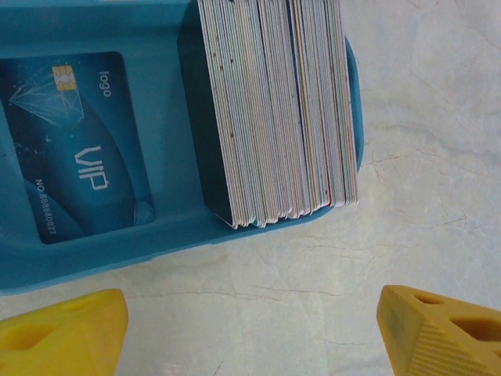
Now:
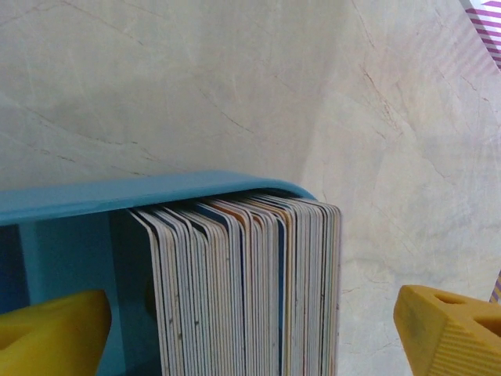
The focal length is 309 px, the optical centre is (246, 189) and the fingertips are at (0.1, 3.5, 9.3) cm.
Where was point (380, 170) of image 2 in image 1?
[416, 39]
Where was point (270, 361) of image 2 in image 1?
[291, 106]
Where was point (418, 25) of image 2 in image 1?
out of view
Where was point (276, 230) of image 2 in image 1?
[284, 1]
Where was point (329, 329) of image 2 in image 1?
[341, 98]
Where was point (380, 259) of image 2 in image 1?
[427, 130]
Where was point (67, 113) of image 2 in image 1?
out of view
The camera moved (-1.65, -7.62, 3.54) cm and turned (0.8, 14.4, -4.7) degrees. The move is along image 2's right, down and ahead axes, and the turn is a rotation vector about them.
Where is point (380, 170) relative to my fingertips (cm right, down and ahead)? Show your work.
Same point in image 1: (416, 39)
Lens distortion: small
Without the rotation = (416, 39) rotated by (-0.8, -14.4, 4.7) degrees = (335, 69)
Parallax in y = 69 − 170 = -101 px
Pixels from centre = 69 − 189 = -120 px
Depth = (focal length × move down − pixels from centre × move ahead) ÷ parallax = (309 × (-7.62) − (-120) × 3.54) ÷ (-101) = (-2354.58 − (-424.8)) ÷ (-101) = -1929.78 ÷ (-101) = 19.1 cm
Right of the camera = (x − centre x) × depth ÷ focal length = (380 − 246) × 19.1 ÷ 309 = 8.3 cm
Down from the camera = (y − centre y) × depth ÷ focal length = (170 − 189) × 19.1 ÷ 309 = -1.2 cm
Offset = (right, down, depth) − fingertips = (8.3, -1.2, 19.1) − (0.1, 3.5, 9.3) = (8.2, -4.7, 9.8) cm
Between the fingers? no
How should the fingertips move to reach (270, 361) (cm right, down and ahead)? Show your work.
Same point in image 1: (291, 106)
Lens distortion: small
Without the rotation = (291, 106) rotated by (-0.8, -14.4, 4.7) degrees = (219, 112)
Parallax in y = 112 − 361 = -249 px
Pixels from centre = 112 − 189 = -77 px
Depth = (focal length × move down − pixels from centre × move ahead) ÷ parallax = (309 × (-7.62) − (-77) × 3.54) ÷ (-249) = (-2354.58 − (-272.58)) ÷ (-249) = -2082 ÷ (-249) = 8.4 cm
Right of the camera = (x − centre x) × depth ÷ focal length = (270 − 246) × 8.4 ÷ 309 = 0.7 cm
Down from the camera = (y − centre y) × depth ÷ focal length = (361 − 189) × 8.4 ÷ 309 = 4.7 cm
Offset = (right, down, depth) − fingertips = (0.7, 4.7, 8.4) − (0.1, 3.5, 9.3) = (0.6, 1.2, -0.9) cm
Between the fingers? yes
